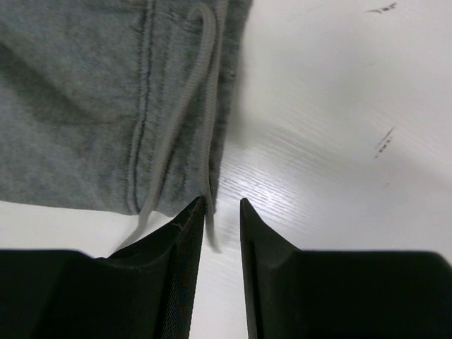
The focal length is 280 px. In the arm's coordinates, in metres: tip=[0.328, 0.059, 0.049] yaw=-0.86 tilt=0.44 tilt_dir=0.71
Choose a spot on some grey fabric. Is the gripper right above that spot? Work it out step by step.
Grey fabric: at (94, 70)
Going straight down, the gripper lands at: (224, 171)
Error right in the image: about -0.071 m
Error up in the image: about 0.065 m
Image right, in the arm's axes = (cos(yaw), sin(yaw)) = (cos(-0.86), sin(-0.86)) = (0.652, -0.758)
Image up, in the arm's axes = (-sin(yaw), cos(yaw)) = (0.758, 0.652)
Move = error right * image right + error up * image up = -0.071 * (0.652, -0.758) + 0.065 * (0.758, 0.652) = (0.003, 0.096) m
Goal = tip + move = (0.328, 0.059) + (0.003, 0.096) = (0.331, 0.155) m
Length of the move = sqrt(0.003^2 + 0.096^2) = 0.096 m
Lined up (within 0.02 m)? 0.096 >= 0.02, so no
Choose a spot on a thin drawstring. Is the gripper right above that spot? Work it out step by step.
Thin drawstring: at (201, 10)
Going straight down, the gripper lands at: (224, 171)
Error right in the image: about -0.009 m
Error up in the image: about 0.094 m
Image right, in the arm's axes = (cos(yaw), sin(yaw)) = (cos(-0.86), sin(-0.86)) = (0.652, -0.758)
Image up, in the arm's axes = (-sin(yaw), cos(yaw)) = (0.758, 0.652)
Move = error right * image right + error up * image up = -0.009 * (0.652, -0.758) + 0.094 * (0.758, 0.652) = (0.065, 0.068) m
Goal = tip + move = (0.328, 0.059) + (0.065, 0.068) = (0.393, 0.127) m
Length of the move = sqrt(0.065^2 + 0.068^2) = 0.094 m
Lined up (within 0.02 m)? 0.094 >= 0.02, so no
